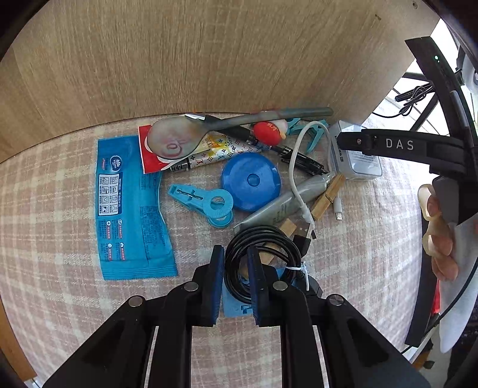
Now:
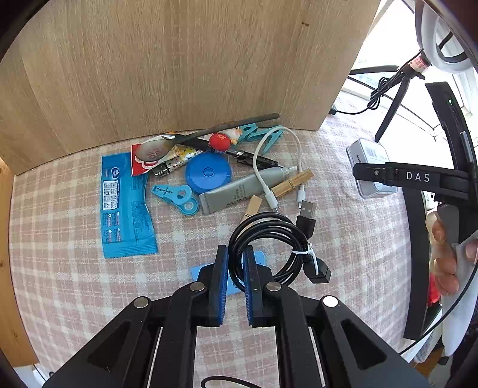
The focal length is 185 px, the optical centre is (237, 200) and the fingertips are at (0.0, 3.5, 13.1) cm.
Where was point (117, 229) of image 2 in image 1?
[119, 243]
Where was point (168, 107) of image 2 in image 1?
[196, 78]
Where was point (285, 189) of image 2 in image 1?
[325, 206]
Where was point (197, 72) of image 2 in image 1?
[246, 38]
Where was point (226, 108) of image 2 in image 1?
[271, 89]
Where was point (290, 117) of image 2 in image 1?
[337, 111]
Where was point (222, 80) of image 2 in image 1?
[276, 53]
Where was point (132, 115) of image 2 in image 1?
[144, 85]
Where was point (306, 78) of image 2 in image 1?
[364, 73]
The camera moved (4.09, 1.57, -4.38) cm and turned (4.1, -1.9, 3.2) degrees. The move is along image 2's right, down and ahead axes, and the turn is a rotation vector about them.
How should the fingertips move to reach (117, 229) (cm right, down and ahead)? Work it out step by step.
Same point in image 1: (119, 243)
Lens distortion: significant, but it mostly cancels in the depth
Corrected for the turn = (119, 243) rotated by (-4.1, 1.9, -3.2) degrees = (128, 263)
Shift in y = 263 - 229 = 34 px
Pixels from centre = 263 - 200 = 63 px
Depth = (focal length × move down - pixels from centre × move ahead) / shift = (185 × 1.57 - 63 × (-4.38)) / 34 = (290.45 - (-275.94)) / 34 = 566.39 / 34 = 16.7 cm
Right of the camera ≈ -13.0 cm
Down from the camera ≈ 3.1 cm
Offset = (right, down, depth) - fingertips = (-13.0, 3.1, 16.7) - (0.0, 3.5, 13.1) = (-13.0, -0.4, 3.6) cm
Would the fingertips close on that exact spot? no
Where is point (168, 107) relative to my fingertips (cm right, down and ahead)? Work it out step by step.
Same point in image 1: (196, 78)
Lens distortion: too large to triangulate
Depth by eye ≈ 16.9 cm
Right of the camera ≈ -7.4 cm
Down from the camera ≈ -10.0 cm
Offset = (right, down, depth) - fingertips = (-7.4, -10.0, 16.9) - (0.0, 3.5, 13.1) = (-7.4, -13.5, 3.8) cm
Would the fingertips close on that exact spot? no
